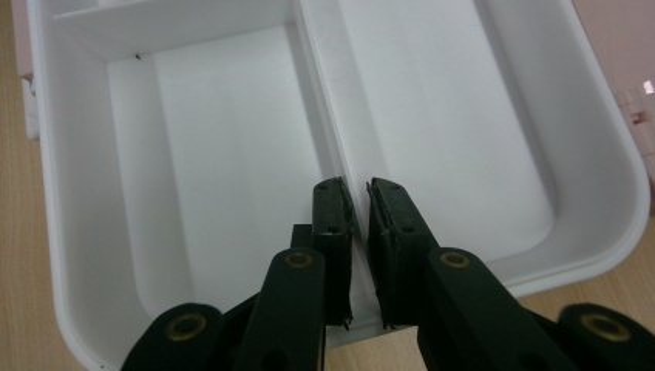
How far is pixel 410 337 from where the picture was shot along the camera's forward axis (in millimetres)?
202

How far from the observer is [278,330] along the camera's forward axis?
2.11 inches

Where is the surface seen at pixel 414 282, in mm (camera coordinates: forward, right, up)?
(77, 20, -22)

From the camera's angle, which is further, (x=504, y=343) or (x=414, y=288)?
(x=414, y=288)

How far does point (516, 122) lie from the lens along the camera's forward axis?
0.609 feet

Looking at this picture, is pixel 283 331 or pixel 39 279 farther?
pixel 39 279

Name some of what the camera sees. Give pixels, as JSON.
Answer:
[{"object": "divider", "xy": [322, 99]}]

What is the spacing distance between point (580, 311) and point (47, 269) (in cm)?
27.2

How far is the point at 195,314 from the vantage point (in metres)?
0.058

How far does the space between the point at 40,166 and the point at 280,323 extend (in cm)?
25.3

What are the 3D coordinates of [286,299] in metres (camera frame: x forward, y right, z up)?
(0.060, -0.007, -0.020)

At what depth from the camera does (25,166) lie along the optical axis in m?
0.224

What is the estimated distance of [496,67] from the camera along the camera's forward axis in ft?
0.632

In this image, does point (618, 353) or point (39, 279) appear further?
point (39, 279)

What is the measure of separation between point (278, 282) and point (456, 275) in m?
0.035

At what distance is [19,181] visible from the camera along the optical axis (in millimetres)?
222

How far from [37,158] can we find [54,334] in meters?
0.115

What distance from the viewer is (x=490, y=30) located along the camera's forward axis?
0.196m
